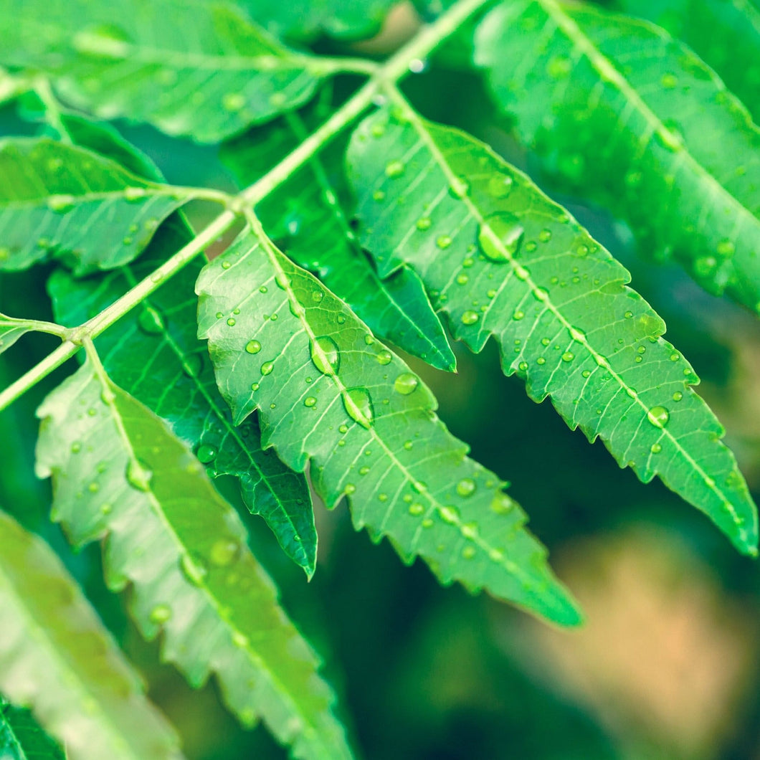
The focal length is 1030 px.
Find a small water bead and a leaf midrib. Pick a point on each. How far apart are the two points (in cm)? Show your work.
Small water bead: pixel (501, 237), depth ≈ 10.2 cm
Leaf midrib: pixel (547, 300), depth ≈ 9.9 cm
Gap across the image ≈ 0.8 cm
Depth gap = 10.2 − 9.9 = 0.3 cm
Straight-line distance = √(gap across the image² + depth gap²) = √(0.8² + 0.3²) = 0.9 cm
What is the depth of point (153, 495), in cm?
9.0
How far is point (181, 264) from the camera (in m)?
0.105
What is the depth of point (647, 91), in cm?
11.0
